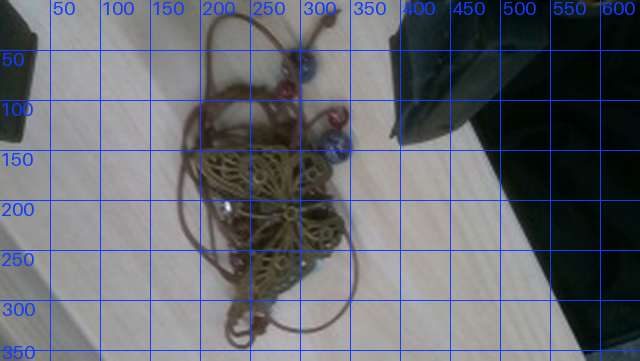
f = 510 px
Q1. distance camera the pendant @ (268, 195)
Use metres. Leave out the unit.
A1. 0.139

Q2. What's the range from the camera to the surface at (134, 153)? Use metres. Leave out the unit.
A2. 0.146

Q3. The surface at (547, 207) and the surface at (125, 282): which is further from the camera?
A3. surface at (547, 207)

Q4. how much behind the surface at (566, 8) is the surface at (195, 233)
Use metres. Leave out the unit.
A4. 0.088

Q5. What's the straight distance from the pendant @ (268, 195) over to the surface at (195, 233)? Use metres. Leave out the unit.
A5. 0.032

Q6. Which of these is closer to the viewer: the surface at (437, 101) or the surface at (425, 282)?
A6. surface at (437, 101)

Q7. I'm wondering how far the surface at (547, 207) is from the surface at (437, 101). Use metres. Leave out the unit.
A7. 0.221

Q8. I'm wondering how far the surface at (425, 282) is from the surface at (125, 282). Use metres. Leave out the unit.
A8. 0.095

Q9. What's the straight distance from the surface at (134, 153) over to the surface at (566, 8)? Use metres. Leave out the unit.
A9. 0.118

